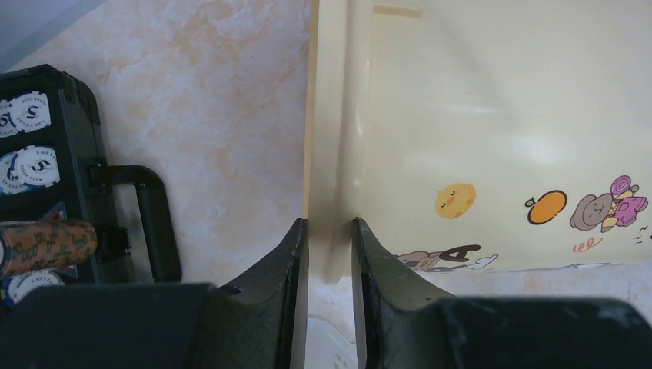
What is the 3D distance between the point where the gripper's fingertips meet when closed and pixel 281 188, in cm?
21.1

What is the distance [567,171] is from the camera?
0.499ft

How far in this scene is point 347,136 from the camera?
130 mm

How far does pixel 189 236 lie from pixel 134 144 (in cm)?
11.5

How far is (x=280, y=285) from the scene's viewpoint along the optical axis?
0.251ft

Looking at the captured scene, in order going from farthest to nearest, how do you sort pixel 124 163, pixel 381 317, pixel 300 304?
pixel 124 163
pixel 300 304
pixel 381 317

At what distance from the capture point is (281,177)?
1.160ft

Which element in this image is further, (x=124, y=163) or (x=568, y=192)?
(x=124, y=163)

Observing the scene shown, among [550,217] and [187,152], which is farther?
[187,152]

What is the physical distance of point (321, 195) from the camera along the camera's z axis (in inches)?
5.30

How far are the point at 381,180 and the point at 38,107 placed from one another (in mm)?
332

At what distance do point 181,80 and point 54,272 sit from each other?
0.217 m

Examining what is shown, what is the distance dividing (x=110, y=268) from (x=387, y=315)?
0.323 metres

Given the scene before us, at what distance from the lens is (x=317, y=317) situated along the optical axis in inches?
13.70

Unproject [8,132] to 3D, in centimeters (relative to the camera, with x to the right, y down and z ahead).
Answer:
(-28.8, -4.6, 29.3)

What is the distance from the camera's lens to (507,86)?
14.0 centimetres

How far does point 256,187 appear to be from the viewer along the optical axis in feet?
1.156

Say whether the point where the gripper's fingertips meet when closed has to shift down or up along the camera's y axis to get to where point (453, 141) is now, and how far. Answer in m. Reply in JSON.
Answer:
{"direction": "up", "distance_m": 0.038}

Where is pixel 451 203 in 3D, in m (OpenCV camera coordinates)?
(0.055, 0.009, 0.151)

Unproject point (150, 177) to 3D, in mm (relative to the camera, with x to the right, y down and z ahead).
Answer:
(-182, -7, 331)

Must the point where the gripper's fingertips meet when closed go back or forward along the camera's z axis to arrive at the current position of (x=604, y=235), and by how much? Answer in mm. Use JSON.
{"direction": "forward", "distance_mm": 20}

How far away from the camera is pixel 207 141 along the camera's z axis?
0.353m

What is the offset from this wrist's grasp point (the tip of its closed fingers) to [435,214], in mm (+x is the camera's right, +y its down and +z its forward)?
(48, -6, 3)

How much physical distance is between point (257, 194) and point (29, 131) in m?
0.209

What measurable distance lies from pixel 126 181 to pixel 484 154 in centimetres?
31.9

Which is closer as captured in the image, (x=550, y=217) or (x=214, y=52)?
(x=550, y=217)

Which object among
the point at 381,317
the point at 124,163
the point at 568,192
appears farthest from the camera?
the point at 124,163
